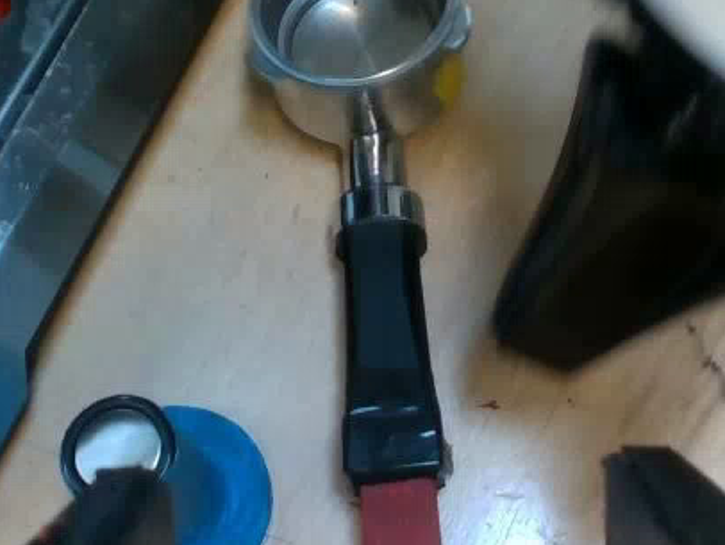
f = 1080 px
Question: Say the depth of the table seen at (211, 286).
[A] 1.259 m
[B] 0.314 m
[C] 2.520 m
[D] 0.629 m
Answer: B

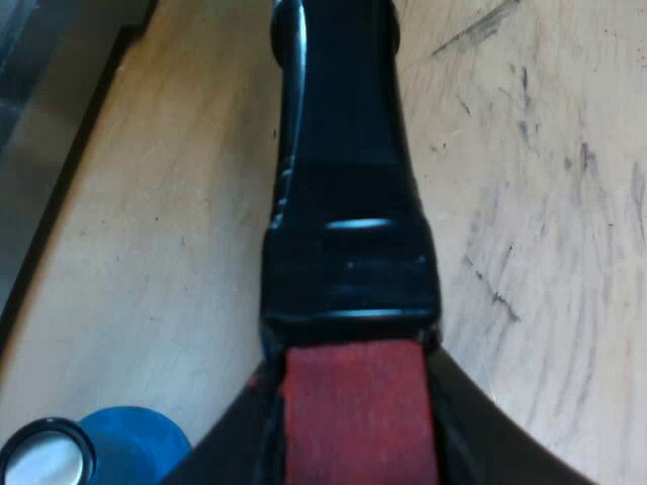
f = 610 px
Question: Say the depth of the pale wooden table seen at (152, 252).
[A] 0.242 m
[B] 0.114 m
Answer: A

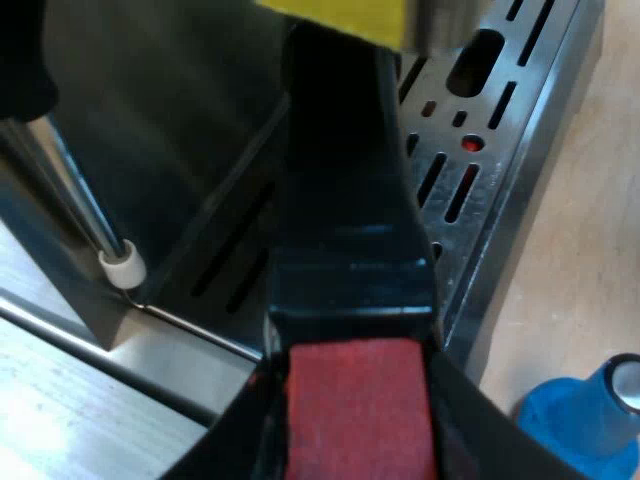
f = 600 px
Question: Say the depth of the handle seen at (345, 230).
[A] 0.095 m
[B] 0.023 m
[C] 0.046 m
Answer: A

